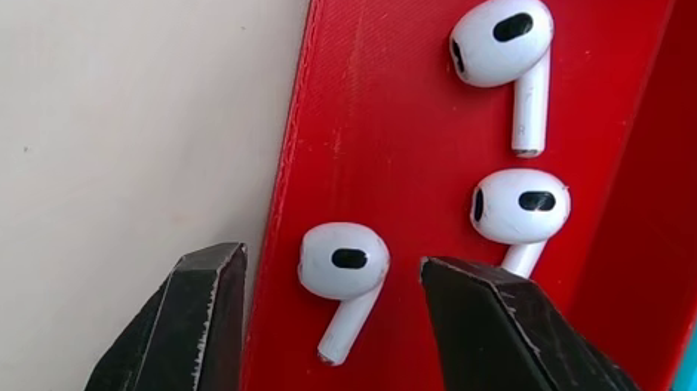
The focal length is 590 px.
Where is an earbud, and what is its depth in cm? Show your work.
Location: (346, 258)
Edge pixels: (300, 279), (372, 303)
Size in the image = √((372 - 300)² + (303 - 279)²) = 76 px
Real size ≈ 1.5 cm
Distance from the camera = focal length · real size / size in the image = 590 · 1.5 / 76 = 11.6 cm
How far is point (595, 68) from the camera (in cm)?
11.2
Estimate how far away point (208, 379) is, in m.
0.066
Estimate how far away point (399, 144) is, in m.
0.112
